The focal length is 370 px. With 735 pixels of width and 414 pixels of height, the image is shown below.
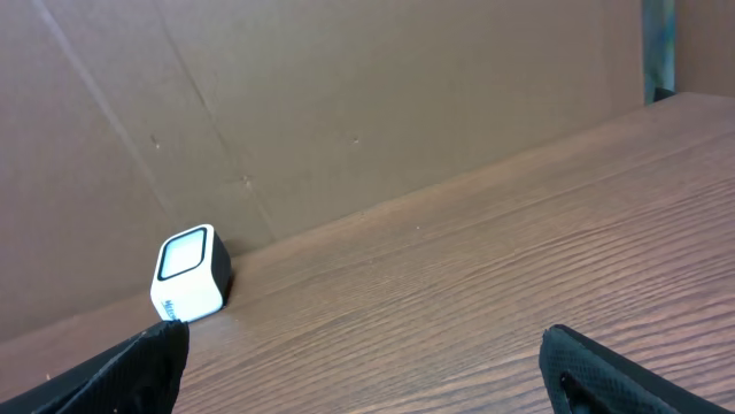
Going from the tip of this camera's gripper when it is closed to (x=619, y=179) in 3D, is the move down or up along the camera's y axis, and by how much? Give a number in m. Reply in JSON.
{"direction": "up", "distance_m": 0.067}

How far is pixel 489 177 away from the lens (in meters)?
0.594

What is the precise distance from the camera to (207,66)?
55.2cm

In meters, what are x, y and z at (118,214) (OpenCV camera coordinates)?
(-0.416, 0.015, 0.627)

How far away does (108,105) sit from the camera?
22.08 inches

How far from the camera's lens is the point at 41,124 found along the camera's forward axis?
22.15 inches

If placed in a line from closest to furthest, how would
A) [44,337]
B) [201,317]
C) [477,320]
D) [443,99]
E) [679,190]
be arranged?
[477,320], [679,190], [201,317], [443,99], [44,337]

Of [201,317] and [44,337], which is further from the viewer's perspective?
[44,337]

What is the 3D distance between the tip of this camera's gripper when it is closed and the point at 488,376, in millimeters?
239

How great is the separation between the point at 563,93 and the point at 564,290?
1.335ft

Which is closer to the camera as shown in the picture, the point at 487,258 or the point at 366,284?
the point at 487,258

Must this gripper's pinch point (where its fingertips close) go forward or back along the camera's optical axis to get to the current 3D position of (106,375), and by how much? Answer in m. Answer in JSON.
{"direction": "back", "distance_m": 0.027}

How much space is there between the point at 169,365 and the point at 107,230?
0.677m

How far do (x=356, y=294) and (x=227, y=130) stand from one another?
33.9 cm

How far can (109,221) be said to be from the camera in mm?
630

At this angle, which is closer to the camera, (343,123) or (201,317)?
(201,317)

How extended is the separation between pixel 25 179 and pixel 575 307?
30.93 inches

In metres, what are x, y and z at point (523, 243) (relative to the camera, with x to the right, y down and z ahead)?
(0.179, 0.042, 0.419)

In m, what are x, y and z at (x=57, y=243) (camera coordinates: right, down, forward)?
(-0.530, 0.065, 0.638)

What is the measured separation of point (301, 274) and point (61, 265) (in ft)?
1.524

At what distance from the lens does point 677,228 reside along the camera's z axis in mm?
357

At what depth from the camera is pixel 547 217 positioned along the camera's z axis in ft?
1.462

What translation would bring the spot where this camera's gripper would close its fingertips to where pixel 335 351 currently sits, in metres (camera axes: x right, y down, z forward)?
(-0.028, 0.111, 0.277)

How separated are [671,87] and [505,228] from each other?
17.63 inches

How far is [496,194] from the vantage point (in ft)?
1.761

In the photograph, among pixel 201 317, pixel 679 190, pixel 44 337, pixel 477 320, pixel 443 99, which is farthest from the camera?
pixel 44 337

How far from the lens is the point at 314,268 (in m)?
0.533
